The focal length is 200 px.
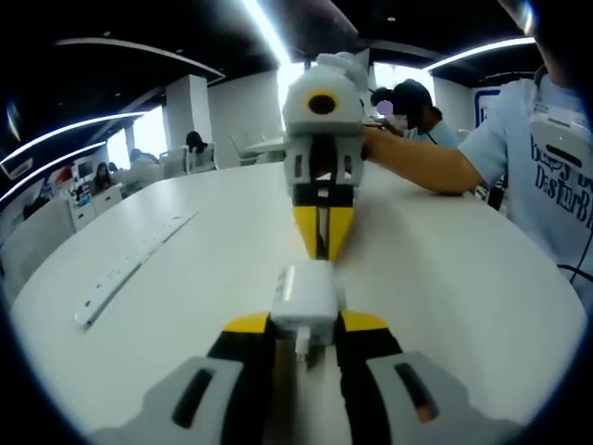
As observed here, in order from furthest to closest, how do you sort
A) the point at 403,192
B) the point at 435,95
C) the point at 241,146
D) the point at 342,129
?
the point at 435,95
the point at 241,146
the point at 403,192
the point at 342,129

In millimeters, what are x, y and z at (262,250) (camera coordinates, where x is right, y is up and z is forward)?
(-42, -32, 207)

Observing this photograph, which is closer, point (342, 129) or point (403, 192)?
point (342, 129)

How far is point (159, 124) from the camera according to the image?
3454 mm

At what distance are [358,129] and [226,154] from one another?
15.708 ft

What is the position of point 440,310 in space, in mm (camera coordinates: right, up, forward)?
(104, -66, 107)

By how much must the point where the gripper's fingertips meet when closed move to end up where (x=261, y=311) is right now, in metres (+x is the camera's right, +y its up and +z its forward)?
(-0.027, -0.017, 0.009)

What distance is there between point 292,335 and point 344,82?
0.193m

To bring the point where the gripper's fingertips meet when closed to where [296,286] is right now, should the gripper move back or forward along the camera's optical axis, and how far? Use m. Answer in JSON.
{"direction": "back", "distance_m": 0.020}

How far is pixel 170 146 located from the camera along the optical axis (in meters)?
3.369

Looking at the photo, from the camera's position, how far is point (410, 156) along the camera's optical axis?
274 millimetres

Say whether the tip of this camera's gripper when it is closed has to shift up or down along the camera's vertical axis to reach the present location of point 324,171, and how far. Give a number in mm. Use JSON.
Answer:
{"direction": "up", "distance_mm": 104}

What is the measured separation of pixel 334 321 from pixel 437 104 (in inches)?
215.65

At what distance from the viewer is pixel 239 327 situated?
8.3 centimetres

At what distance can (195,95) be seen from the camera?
3.045 meters

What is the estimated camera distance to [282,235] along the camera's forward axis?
0.764ft

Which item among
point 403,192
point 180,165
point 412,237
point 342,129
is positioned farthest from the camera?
point 180,165

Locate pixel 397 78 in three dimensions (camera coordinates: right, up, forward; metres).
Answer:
(2.285, 3.385, 3.267)

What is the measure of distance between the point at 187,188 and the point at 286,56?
4317 millimetres

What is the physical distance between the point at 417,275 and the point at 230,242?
20.7cm

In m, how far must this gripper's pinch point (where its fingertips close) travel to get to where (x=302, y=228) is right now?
0.060

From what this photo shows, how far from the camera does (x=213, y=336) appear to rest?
0.110 metres

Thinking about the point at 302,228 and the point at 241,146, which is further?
the point at 241,146

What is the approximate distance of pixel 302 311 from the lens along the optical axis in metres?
0.088

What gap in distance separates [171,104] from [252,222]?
15.153ft

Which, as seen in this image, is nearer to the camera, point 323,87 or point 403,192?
point 323,87

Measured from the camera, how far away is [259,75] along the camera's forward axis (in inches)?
138.86
